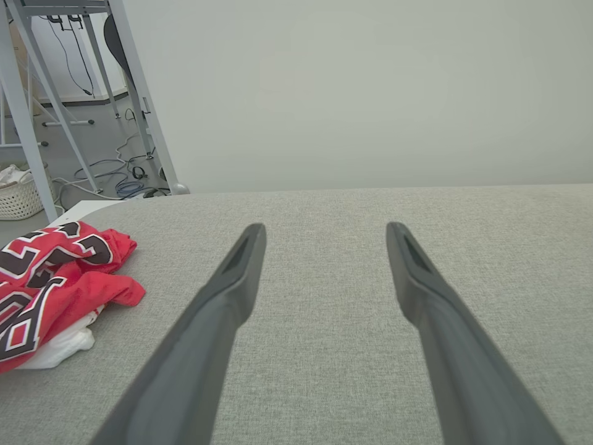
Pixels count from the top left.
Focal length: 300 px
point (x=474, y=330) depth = 64 mm.
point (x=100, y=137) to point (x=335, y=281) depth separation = 1642 mm.
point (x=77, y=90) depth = 2194 mm.
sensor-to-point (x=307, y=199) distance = 440 mm.
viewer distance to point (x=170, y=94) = 637 mm.
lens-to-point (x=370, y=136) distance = 621 mm.
